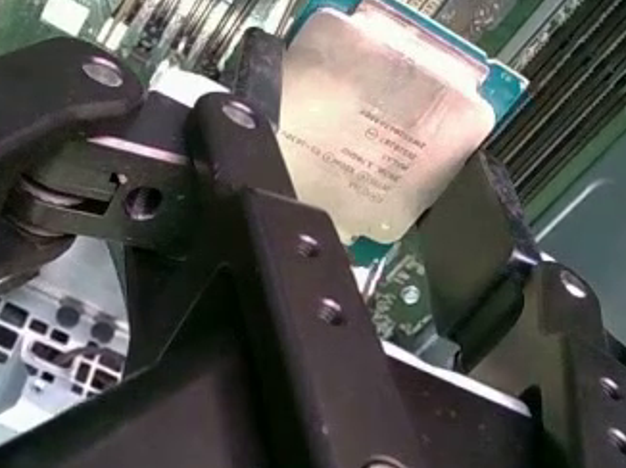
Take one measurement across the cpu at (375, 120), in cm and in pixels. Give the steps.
Real size ~ 4.2 cm
Edge pixels: (283, 59), (456, 173)
Size in the image = sqrt((456 - 283)**2 + (173 - 59)**2) = 207 px
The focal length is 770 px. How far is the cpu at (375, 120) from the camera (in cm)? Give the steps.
Depth = focal length * real size / size in the image = 770 * 4.2 / 207 = 15.6 cm
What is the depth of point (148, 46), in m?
0.25
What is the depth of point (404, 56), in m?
0.14
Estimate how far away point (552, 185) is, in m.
0.28
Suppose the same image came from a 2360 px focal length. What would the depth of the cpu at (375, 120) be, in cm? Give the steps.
Depth = focal length * real size / size in the image = 2360 * 4.2 / 207 = 47.9 cm
